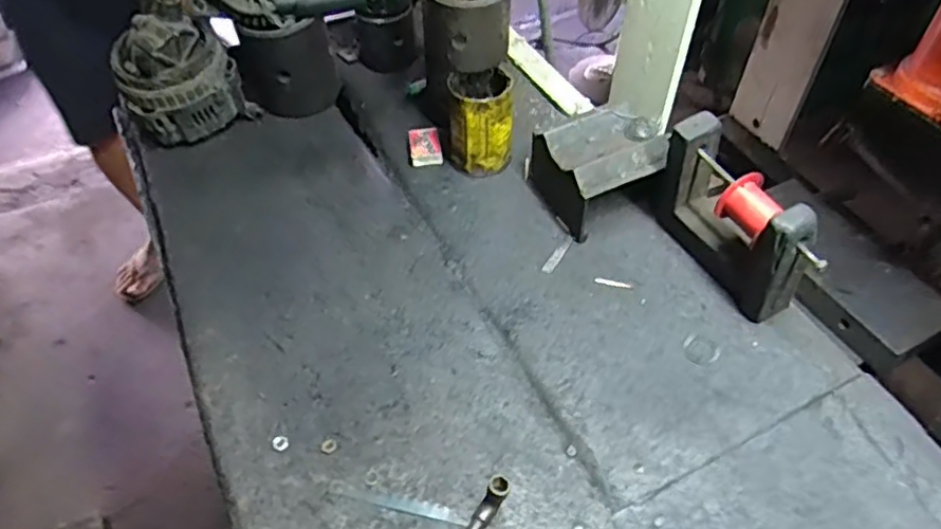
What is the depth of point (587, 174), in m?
0.70
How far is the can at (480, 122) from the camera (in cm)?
79.3
